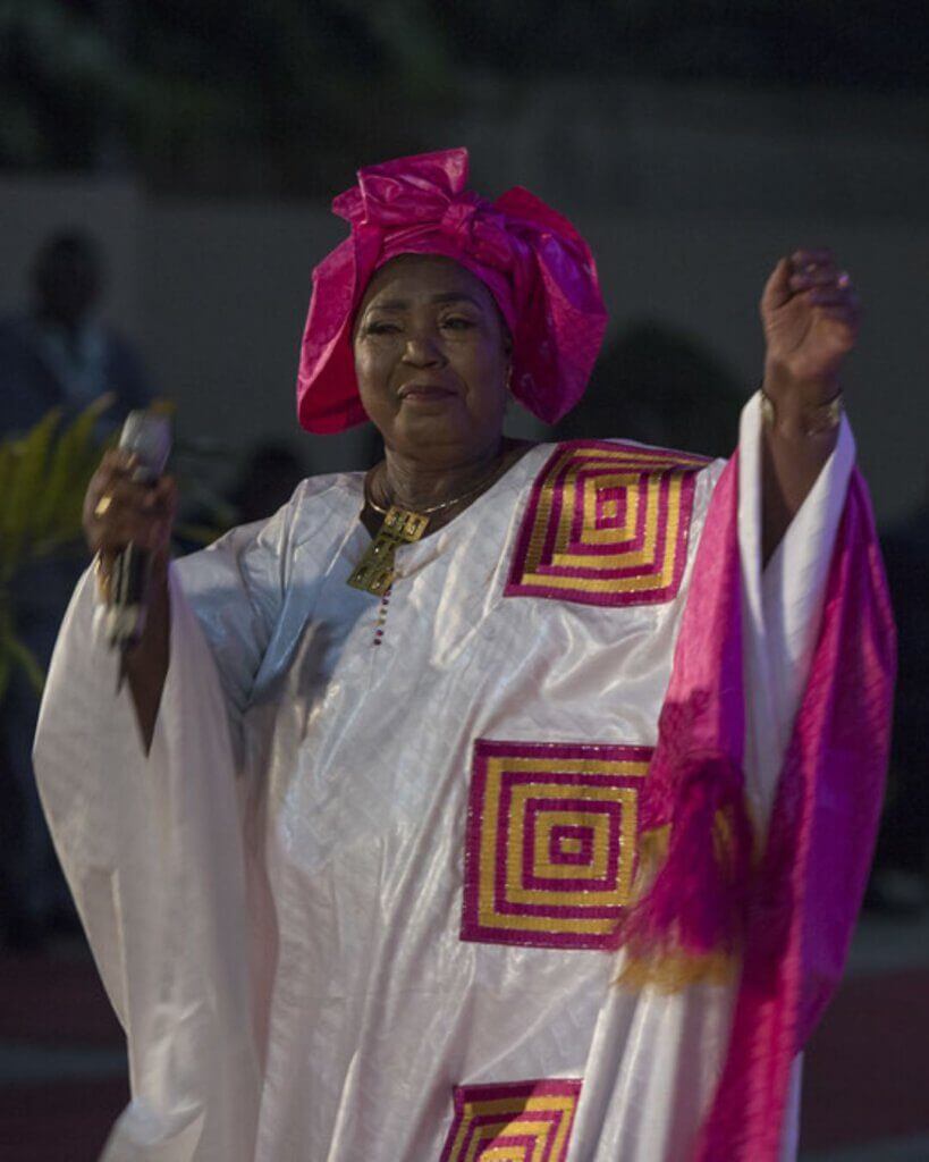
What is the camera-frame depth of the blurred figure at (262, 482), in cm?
1875.0
